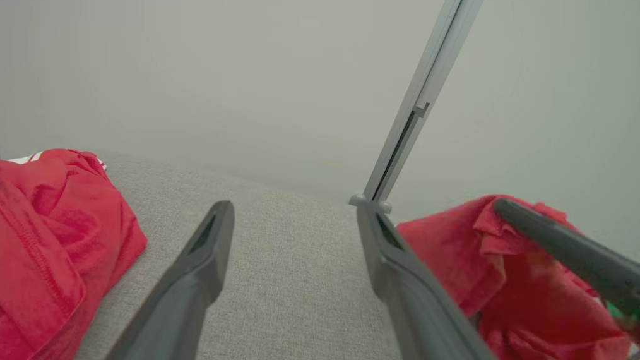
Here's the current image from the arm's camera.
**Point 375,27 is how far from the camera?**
About 63.3 cm

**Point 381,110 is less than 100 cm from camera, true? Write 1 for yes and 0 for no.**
1

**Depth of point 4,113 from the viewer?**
About 67.1 cm

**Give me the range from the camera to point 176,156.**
About 73.8 cm

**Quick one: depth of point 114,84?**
About 65.7 cm

